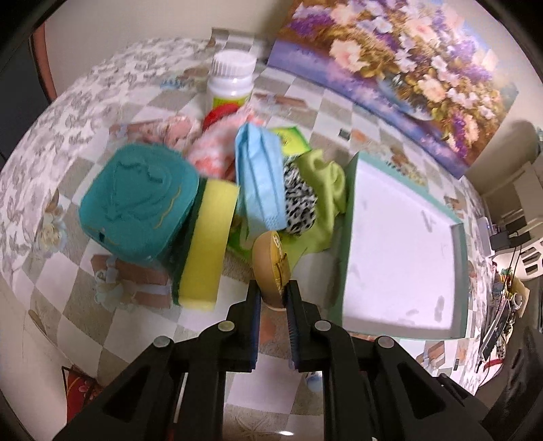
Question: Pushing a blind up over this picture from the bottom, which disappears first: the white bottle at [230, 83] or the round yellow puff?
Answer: the round yellow puff

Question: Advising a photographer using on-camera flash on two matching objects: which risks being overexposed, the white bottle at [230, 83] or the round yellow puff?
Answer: the round yellow puff

